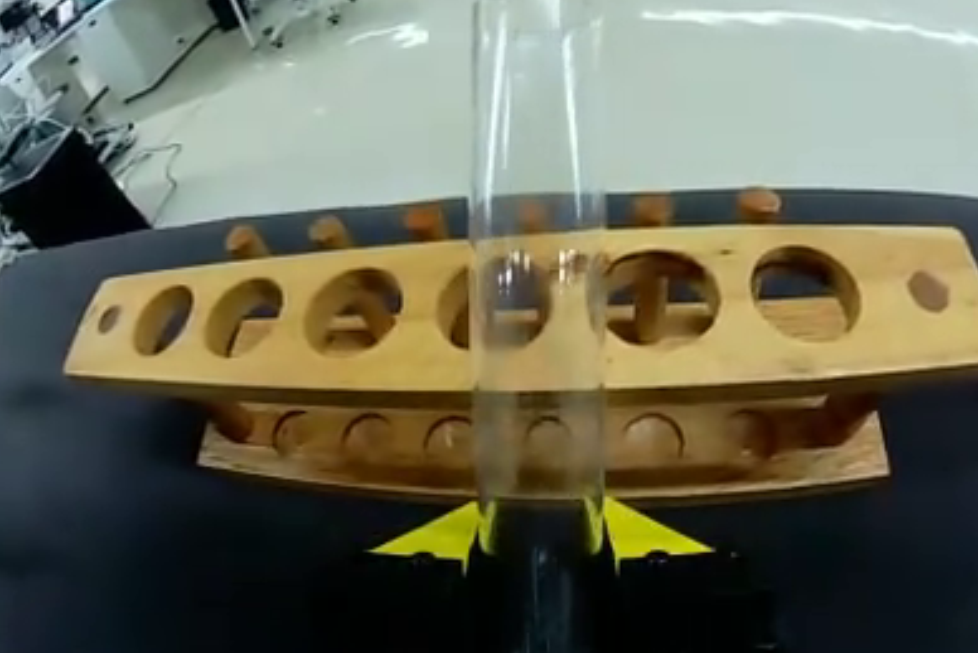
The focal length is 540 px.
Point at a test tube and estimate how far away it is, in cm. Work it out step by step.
Pixel: (535, 215)
Endpoints: (475, 421), (603, 421)
Size in the image = 603 − 475 = 128 px
Real size ≈ 2.2 cm
Depth = focal length × real size ÷ size in the image = 540 × 2.2 ÷ 128 = 9.3 cm
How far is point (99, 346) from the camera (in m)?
0.11
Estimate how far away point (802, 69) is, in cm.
164.8
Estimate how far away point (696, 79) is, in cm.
164.1
